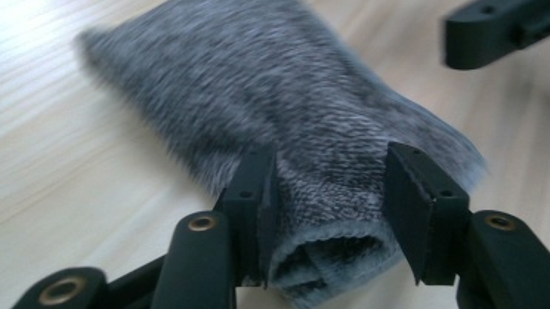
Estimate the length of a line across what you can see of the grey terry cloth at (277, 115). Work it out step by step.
Actual size ~ 7.1 cm
Edge pixels: (200, 180), (351, 55)
Size in pixels = sqrt((351 - 200)**2 + (180 - 55)**2) = 196 px
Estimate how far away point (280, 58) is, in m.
0.11
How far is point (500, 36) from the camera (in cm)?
9.2
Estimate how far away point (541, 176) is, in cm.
17.2
